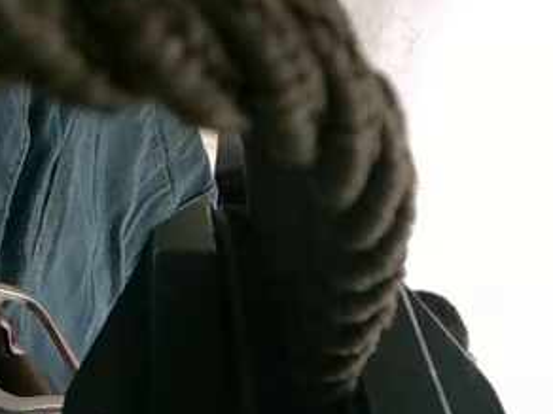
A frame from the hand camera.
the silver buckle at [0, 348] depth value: 0.195 meters
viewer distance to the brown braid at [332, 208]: 0.056 meters
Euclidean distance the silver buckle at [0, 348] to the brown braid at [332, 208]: 0.164 meters
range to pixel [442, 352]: 0.069 meters
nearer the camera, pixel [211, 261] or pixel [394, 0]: pixel [211, 261]
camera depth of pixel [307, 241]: 0.057 meters
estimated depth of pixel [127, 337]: 0.068 meters
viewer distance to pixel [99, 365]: 0.065 meters
